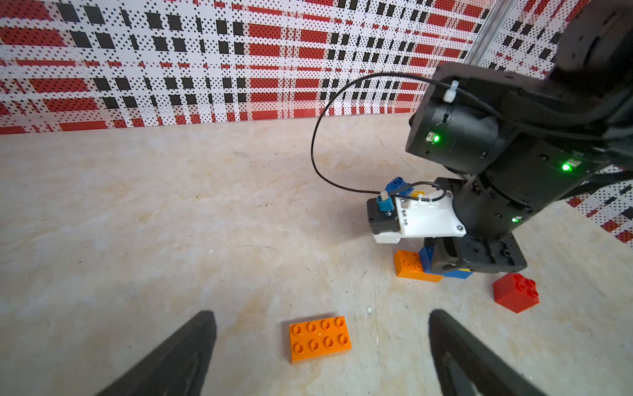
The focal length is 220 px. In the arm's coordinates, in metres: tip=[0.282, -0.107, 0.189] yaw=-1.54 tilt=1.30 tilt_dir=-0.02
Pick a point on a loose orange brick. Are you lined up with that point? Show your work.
Loose orange brick: at (320, 340)
Going straight down, the gripper lands at: (289, 394)
Offset right in the image: about 0.026 m
Offset up in the image: about 0.039 m
Image right, in the arm's axes = (cos(yaw), sin(yaw)) = (cos(-1.54), sin(-1.54)) = (0.031, -1.000)
Image up, in the arm's axes = (-sin(yaw), cos(yaw)) = (1.000, 0.031)
Move = offset right * image right + offset up * image up = 0.026 * (0.031, -1.000) + 0.039 * (1.000, 0.031) = (0.040, -0.025) m
Goal = tip + move = (0.282, -0.107) + (0.040, -0.025) = (0.322, -0.132) m
Distance to move = sqrt(0.040^2 + (-0.025)^2) = 0.047 m
Lined up (within 0.02 m)? 0.047 >= 0.02, so no
